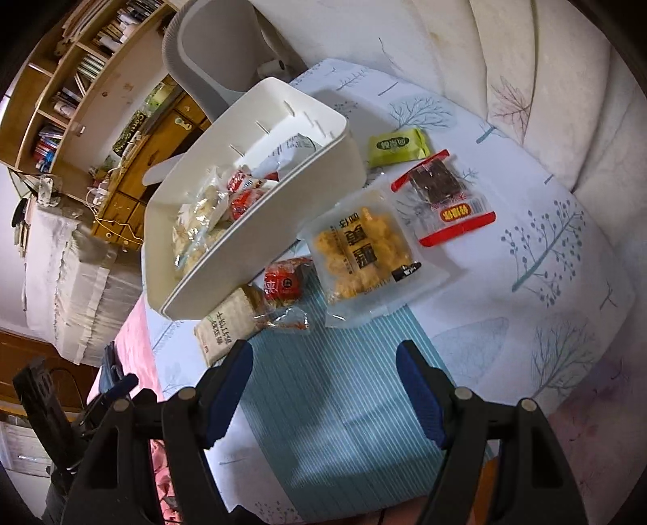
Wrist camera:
Operator: Is the camera closer to point (406,286) than to point (177,242)? Format: JSON
Robot: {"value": true}
Operator: How far is it from point (177,242) over to the teal striped cloth at (344,404) in centimetres? Format: JSON
Robot: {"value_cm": 31.9}
Operator: what depth is point (206,268) at
[centimetres] Format: JSON
Robot: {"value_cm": 23.7}
